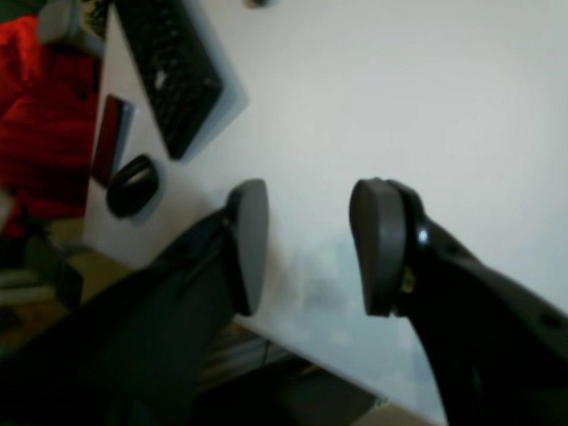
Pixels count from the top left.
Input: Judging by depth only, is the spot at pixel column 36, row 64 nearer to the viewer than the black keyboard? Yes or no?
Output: No.
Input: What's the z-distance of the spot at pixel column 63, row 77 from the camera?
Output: Its depth is about 92.1 centimetres.
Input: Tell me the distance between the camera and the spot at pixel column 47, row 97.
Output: Its depth is about 90.5 centimetres.
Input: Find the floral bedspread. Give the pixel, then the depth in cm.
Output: The camera can't see the floral bedspread from here.
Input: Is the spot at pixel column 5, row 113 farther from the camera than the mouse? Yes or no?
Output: Yes.
